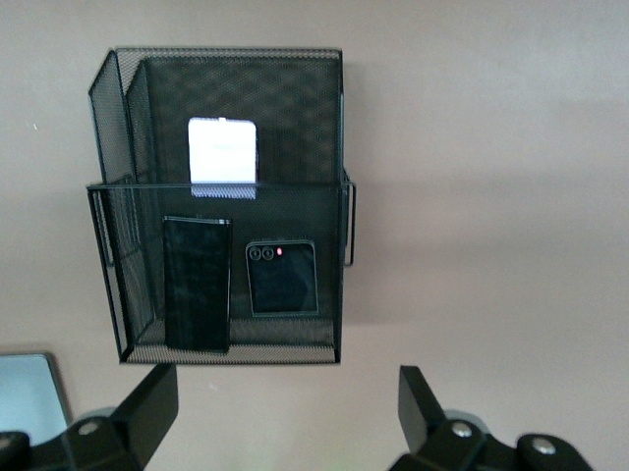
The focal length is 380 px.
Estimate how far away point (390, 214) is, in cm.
52.2
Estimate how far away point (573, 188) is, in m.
0.510
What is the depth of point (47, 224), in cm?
53.0
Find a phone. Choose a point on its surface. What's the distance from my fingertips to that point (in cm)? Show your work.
Where the fingertips would meet: pixel (291, 375), depth ≈ 16.4 cm
Phone: pixel (198, 244), depth ≈ 39.1 cm
Forward = object depth - fingertip depth = 39.1 - 16.4 = 22.7 cm
Right of the fingertips ≈ -11.1 cm
Down from the fingertips ≈ -5.2 cm
Total distance = √(forward² + right² + down²) = √(22.7² + (-11.1)² + (-5.2)²) = 25.8 cm
